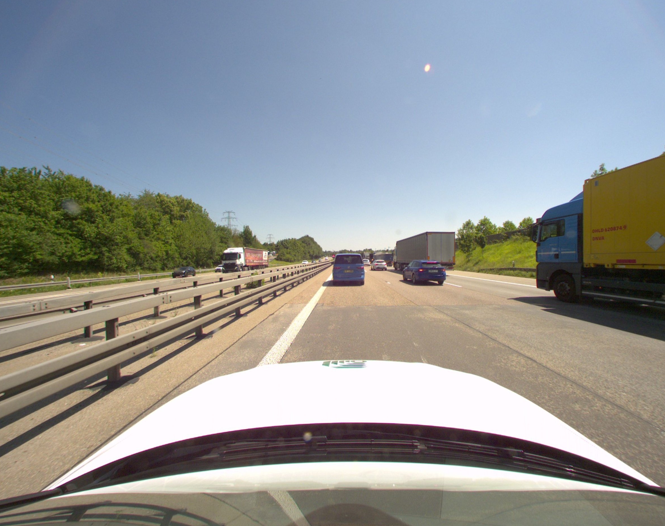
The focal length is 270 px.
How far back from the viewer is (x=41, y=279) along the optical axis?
27.4m

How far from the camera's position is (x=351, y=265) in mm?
15277

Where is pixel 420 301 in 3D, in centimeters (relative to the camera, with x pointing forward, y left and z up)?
(969, -314, -136)

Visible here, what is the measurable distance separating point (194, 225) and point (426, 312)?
2614 inches

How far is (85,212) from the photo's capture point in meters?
33.8

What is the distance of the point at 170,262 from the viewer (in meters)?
52.1

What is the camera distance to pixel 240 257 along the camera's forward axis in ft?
137

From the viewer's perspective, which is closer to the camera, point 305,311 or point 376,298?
point 305,311

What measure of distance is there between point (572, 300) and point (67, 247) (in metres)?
42.3

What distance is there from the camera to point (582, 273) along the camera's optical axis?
337 inches

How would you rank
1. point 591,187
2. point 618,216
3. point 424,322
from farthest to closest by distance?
point 591,187 → point 618,216 → point 424,322

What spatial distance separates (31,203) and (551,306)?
41.9 m

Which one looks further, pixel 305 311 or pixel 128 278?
pixel 128 278

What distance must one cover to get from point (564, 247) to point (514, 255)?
82.8 feet

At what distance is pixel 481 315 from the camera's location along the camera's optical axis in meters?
7.09

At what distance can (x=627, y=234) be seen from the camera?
7092 mm

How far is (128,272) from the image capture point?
39.8m

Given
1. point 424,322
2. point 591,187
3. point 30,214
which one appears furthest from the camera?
point 30,214

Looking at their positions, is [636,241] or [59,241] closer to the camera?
[636,241]

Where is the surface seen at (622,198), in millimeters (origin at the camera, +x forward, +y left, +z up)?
(7198, -7957, 1748)

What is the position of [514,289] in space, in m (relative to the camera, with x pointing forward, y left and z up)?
(13.08, -8.89, -1.27)

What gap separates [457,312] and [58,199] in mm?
42360

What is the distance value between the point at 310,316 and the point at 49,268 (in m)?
35.3
